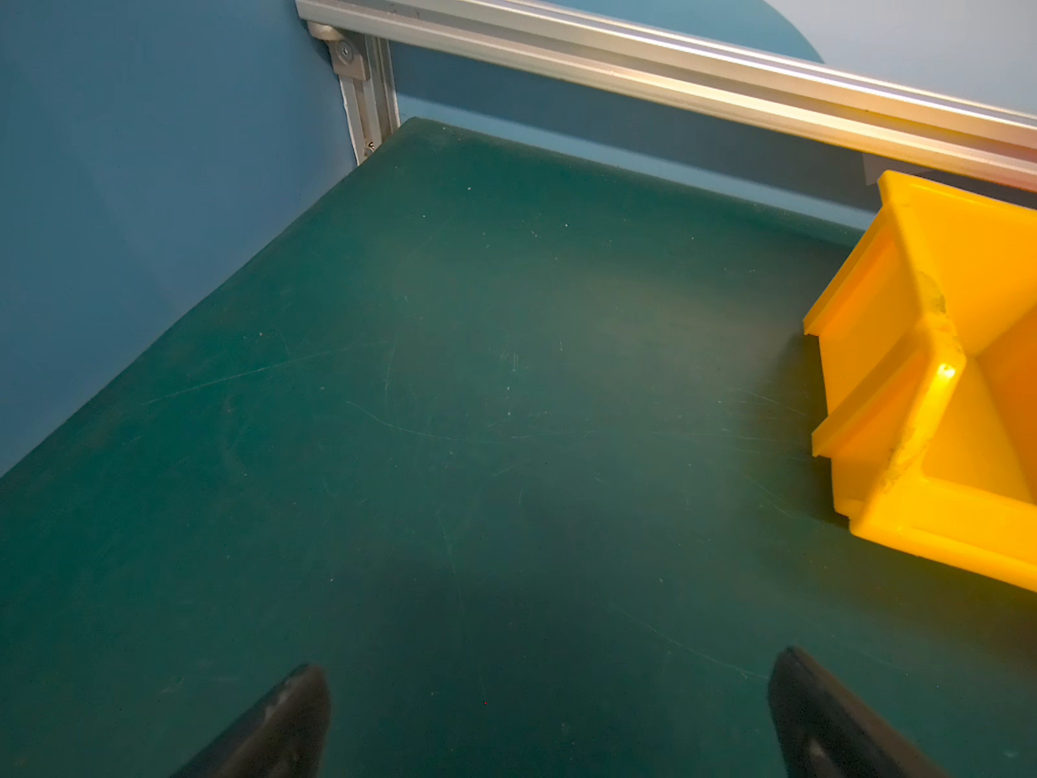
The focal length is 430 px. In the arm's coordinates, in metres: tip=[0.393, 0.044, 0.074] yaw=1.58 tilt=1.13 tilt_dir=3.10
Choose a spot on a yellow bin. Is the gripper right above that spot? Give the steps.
Yellow bin: at (988, 319)
Going straight down, the gripper lands at: (516, 713)
Gap right in the picture ≈ 0.267 m
Gap up in the picture ≈ 0.178 m
Picture right, in the arm's axes = (cos(yaw), sin(yaw)) = (cos(1.58), sin(1.58)) = (-0.009, 1.000)
Picture up, in the arm's axes = (-sin(yaw), cos(yaw)) = (-1.000, -0.009)
Move = gap right * picture right + gap up * picture up = 0.267 * (-0.009, 1.000) + 0.178 * (-1.000, -0.009) = (-0.180, 0.265) m
New position = tip + move = (0.393, 0.044) + (-0.180, 0.265) = (0.213, 0.309) m
Distance to move = sqrt((-0.180)^2 + 0.265^2) = 0.320 m
Lined up (within 0.02 m)? 0.320 >= 0.02, so no
